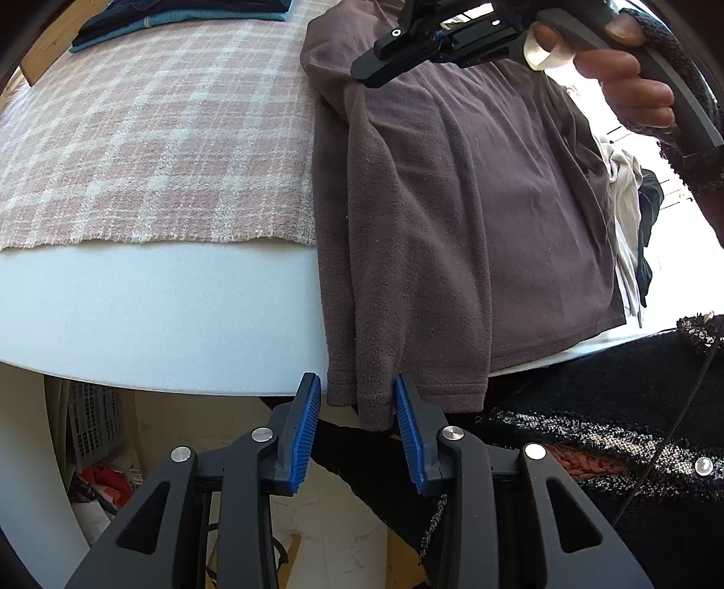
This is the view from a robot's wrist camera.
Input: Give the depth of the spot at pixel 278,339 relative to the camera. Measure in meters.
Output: 0.118 meters or so.
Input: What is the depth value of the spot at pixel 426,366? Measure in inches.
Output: I'd estimate 5.2 inches.
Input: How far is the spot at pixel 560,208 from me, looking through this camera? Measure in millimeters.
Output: 240 millimeters, roughly.
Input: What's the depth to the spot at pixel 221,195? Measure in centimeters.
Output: It's 11.7 centimeters away.
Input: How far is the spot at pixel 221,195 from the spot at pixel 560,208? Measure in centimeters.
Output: The distance is about 32.5 centimeters.
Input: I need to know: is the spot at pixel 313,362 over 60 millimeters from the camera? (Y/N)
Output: Y
